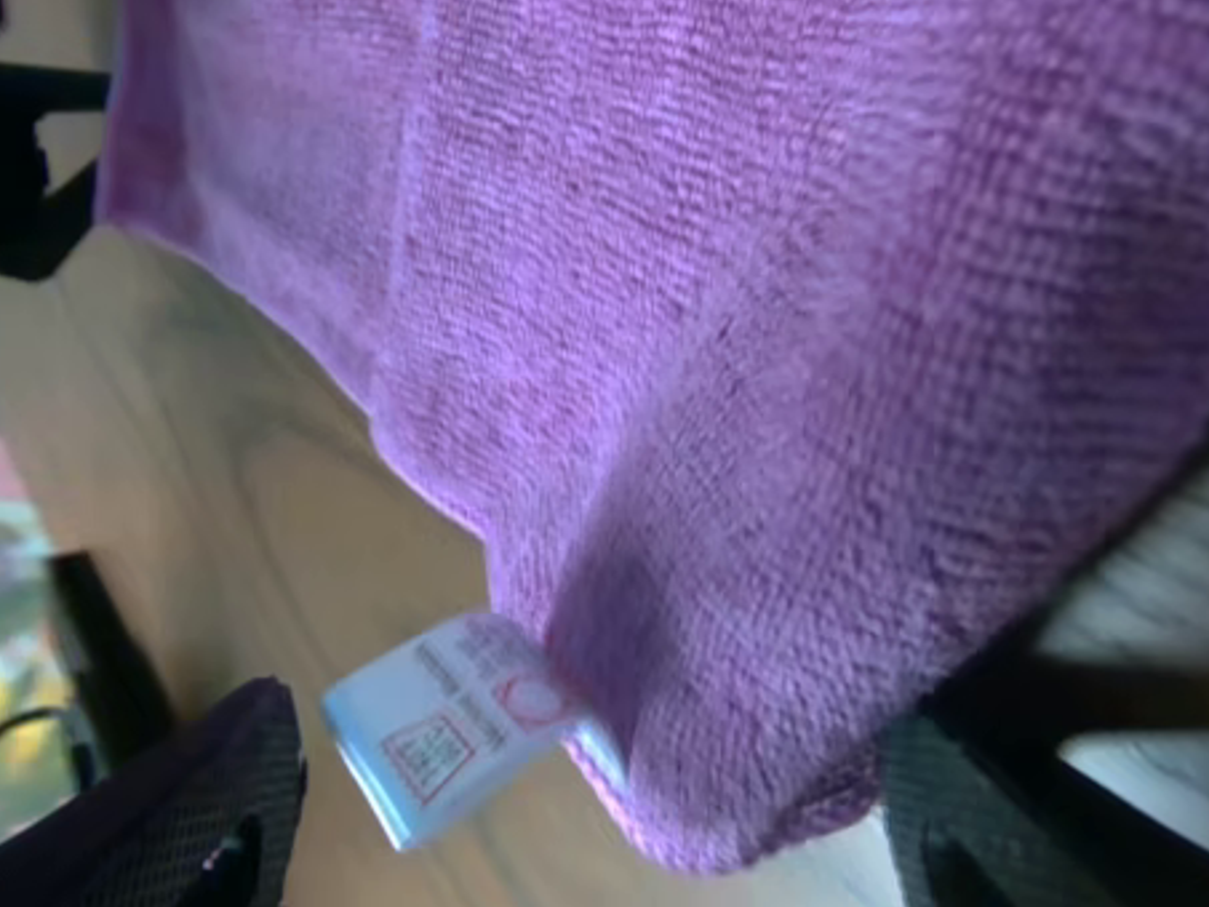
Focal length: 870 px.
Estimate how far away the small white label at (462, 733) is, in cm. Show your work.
Actual size ≈ 2.1 cm
Endpoints: (406, 640), (495, 788)
Size in pixels = √((495 - 406)² + (788 - 640)²) = 173 px
Distance from the camera = focal length × actual size / size in pixels = 870 × 2.1 / 173 = 10.6 cm
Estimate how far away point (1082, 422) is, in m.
0.070
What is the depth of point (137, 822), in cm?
6.3
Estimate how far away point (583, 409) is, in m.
0.126
